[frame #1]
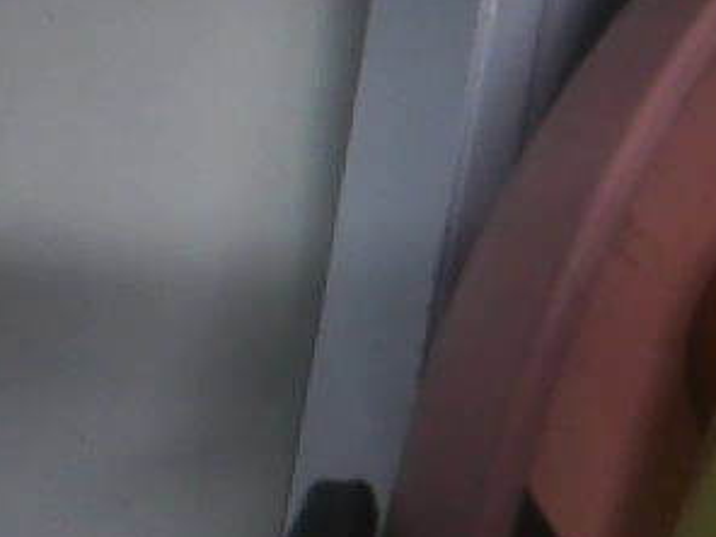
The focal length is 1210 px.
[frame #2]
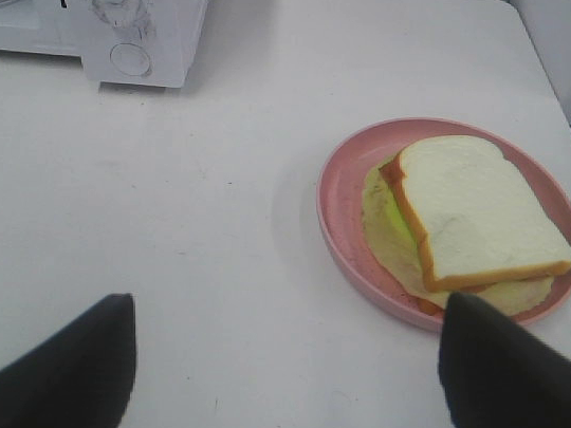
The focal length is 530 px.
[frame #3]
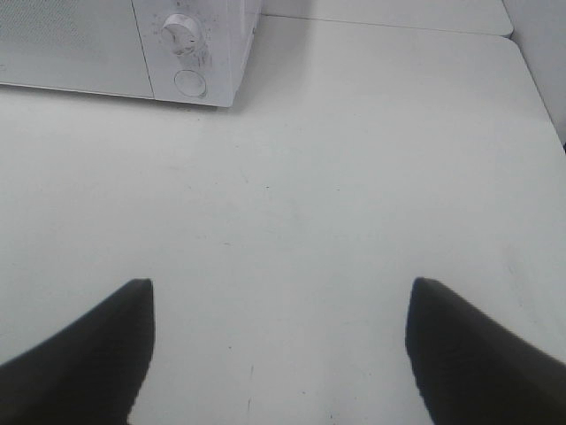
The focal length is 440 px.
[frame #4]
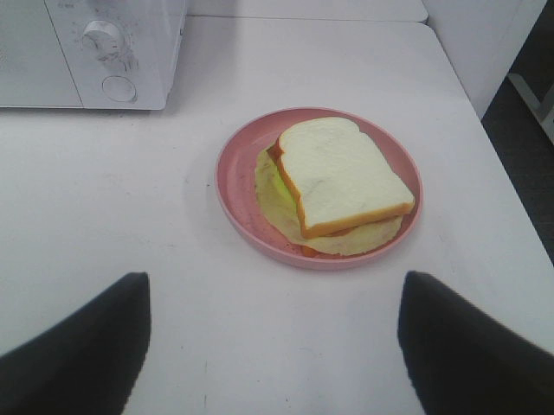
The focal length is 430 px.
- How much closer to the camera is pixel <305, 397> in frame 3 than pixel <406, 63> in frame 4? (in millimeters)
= 295
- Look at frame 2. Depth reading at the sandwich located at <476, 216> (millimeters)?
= 390
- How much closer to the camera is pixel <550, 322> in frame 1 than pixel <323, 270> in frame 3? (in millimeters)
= 320
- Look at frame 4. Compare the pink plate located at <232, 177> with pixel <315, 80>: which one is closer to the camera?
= pink plate located at <232, 177>
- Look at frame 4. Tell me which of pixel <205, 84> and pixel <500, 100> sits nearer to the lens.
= pixel <205, 84>
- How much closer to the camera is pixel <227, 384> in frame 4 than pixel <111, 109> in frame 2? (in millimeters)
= 170
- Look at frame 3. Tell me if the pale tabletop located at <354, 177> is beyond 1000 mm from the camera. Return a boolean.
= False
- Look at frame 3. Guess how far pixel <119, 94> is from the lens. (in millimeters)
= 522
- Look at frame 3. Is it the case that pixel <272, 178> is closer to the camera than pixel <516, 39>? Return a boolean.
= True
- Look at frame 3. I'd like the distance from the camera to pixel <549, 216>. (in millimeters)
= 462
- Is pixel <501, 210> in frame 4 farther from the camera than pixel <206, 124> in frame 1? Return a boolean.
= True
